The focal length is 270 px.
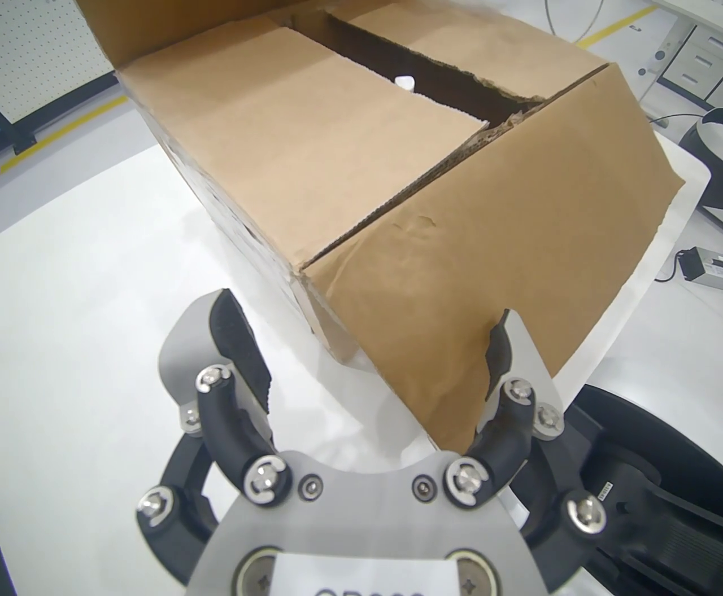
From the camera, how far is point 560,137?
0.151 metres

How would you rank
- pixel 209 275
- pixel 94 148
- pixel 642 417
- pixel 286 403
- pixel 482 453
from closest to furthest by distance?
pixel 482 453
pixel 286 403
pixel 209 275
pixel 642 417
pixel 94 148

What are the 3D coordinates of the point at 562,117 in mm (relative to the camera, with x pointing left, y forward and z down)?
(-117, 153, -109)

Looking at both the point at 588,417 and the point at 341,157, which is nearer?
the point at 341,157

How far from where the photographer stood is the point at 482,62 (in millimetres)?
180

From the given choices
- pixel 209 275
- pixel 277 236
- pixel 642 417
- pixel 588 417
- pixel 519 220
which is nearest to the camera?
pixel 277 236

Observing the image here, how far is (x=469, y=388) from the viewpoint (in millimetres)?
133

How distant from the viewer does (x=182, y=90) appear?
0.523 ft

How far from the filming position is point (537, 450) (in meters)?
0.078

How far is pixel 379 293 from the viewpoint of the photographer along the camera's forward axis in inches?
4.41

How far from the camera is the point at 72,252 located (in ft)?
0.974

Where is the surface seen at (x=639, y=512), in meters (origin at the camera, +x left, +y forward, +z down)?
(-0.541, 0.468, 0.430)

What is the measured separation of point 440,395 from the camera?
12.7 centimetres

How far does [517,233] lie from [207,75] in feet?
0.703

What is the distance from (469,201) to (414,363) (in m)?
0.080

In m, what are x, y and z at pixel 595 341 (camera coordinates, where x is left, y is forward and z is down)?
(-0.223, 0.256, 0.042)

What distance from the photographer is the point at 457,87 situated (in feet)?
0.609

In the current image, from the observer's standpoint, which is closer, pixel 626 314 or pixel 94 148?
pixel 626 314

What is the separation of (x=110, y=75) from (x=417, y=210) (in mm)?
2480

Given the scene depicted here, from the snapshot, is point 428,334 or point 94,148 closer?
point 428,334

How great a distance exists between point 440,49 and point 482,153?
129mm

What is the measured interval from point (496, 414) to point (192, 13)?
12.61 inches

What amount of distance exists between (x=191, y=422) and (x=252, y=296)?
214 mm
